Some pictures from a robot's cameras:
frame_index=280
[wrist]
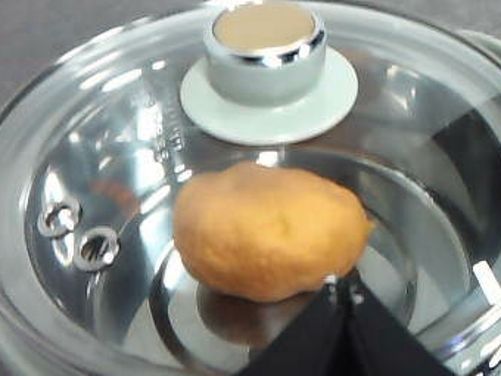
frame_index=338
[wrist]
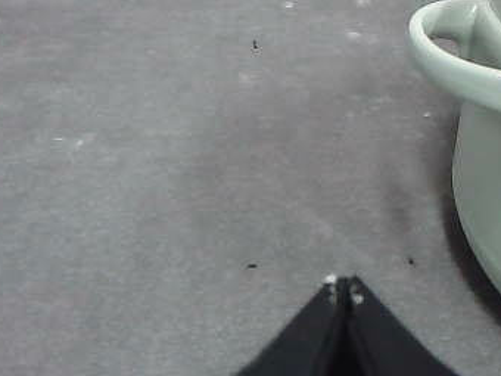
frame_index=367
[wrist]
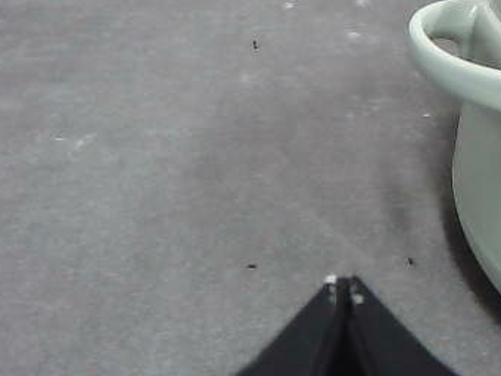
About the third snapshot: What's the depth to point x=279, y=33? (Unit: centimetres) 51.6 cm.
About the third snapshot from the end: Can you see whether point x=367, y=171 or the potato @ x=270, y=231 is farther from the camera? Point x=367, y=171.
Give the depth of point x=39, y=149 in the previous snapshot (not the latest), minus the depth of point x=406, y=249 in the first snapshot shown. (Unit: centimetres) 5.9 cm.
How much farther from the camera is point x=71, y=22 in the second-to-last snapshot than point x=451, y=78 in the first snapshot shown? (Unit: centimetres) 25.2 cm.
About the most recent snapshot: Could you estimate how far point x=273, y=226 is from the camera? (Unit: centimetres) 32.9 cm.
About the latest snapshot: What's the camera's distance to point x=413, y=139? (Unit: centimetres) 37.9 cm.
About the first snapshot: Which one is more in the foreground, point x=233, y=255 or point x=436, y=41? Point x=233, y=255.
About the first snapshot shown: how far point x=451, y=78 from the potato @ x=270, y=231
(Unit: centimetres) 12.5 cm.
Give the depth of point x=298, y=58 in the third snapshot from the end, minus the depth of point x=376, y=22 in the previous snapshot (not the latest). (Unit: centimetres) -28.6 cm.
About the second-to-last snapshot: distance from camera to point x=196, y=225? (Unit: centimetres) 33.4 cm.
